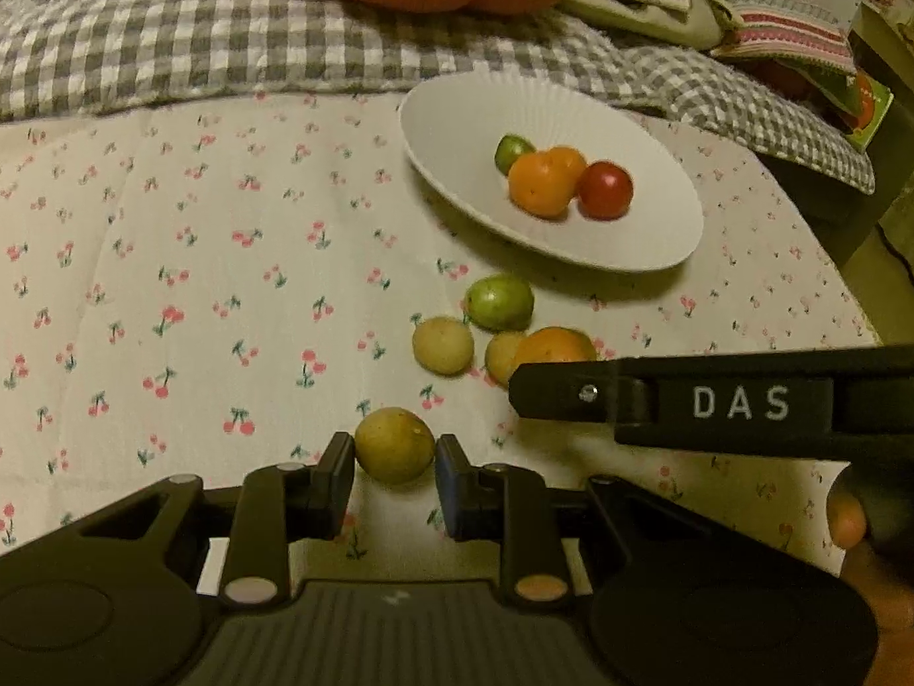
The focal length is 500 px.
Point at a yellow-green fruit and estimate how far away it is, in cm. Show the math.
Position in the image: (393, 441)
Endpoints: (394, 407), (394, 484)
Size in pixels = 484 - 407 = 77 px
True size ≈ 2.4 cm
Distance from the camera = focal length · true size / size in pixels = 500 · 2.4 / 77 = 15.6 cm
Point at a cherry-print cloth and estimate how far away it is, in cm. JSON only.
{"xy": [120, 303], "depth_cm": 22.9}
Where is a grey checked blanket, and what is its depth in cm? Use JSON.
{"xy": [164, 22], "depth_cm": 31.9}
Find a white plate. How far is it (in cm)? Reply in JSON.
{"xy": [455, 120], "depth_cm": 32.3}
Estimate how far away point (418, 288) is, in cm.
25.8
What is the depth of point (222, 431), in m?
0.20
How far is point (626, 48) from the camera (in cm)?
54.1
